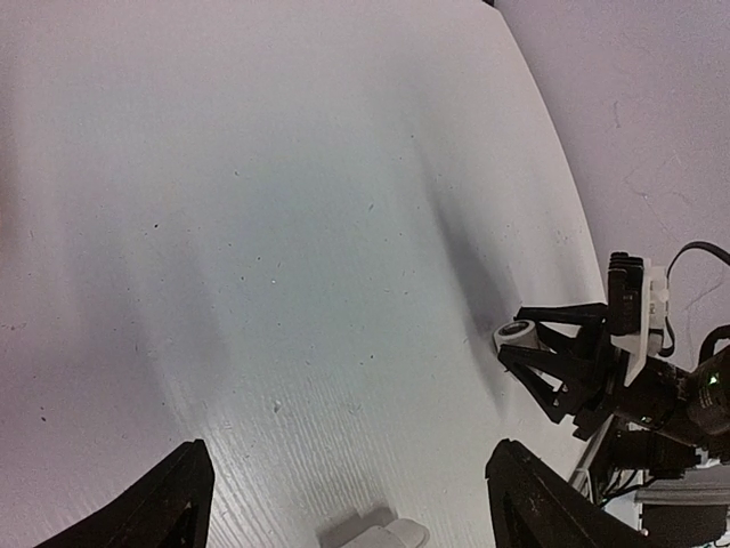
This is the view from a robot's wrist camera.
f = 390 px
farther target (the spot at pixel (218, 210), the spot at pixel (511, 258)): The spot at pixel (511, 258)
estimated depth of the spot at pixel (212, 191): 19.2 centimetres
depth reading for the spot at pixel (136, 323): 15.6 centimetres
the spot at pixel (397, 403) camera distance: 24.1 centimetres
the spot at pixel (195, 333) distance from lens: 17.3 centimetres
